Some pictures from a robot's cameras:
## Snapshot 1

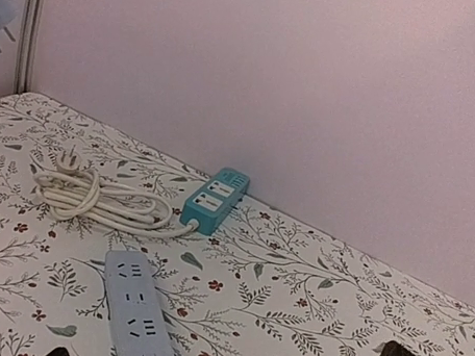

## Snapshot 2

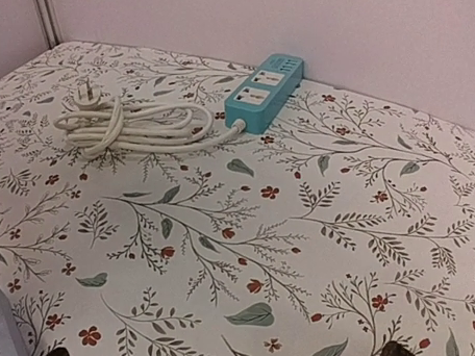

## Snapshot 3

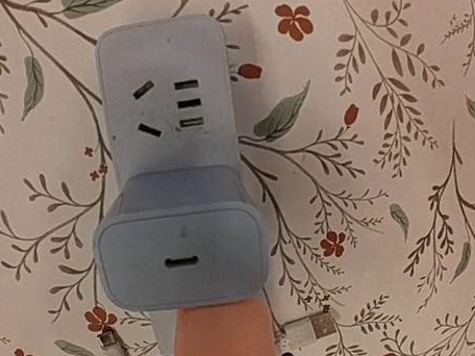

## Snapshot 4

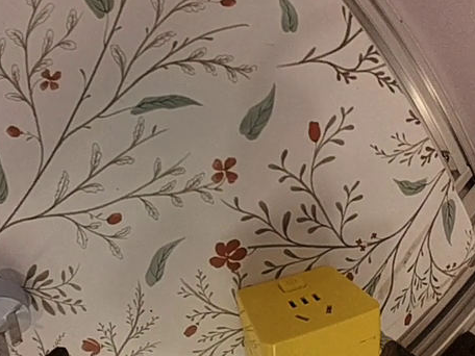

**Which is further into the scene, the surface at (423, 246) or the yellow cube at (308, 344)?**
the surface at (423, 246)

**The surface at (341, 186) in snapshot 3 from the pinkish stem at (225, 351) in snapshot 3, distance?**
approx 0.104 m

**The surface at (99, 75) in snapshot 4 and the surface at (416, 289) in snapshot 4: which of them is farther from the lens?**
The surface at (416, 289) in snapshot 4 is the farther one.

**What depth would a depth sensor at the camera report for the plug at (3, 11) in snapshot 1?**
Close to 0.179 m.

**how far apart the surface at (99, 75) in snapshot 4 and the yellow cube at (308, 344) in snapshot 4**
Just about 0.161 m.

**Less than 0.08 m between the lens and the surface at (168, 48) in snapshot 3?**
No

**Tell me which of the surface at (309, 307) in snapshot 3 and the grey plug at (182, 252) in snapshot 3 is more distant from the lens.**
It would be the surface at (309, 307) in snapshot 3.

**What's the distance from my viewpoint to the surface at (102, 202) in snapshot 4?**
Its depth is about 0.172 m.

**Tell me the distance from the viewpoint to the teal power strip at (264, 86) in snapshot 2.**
It's roughly 0.422 m from the lens.

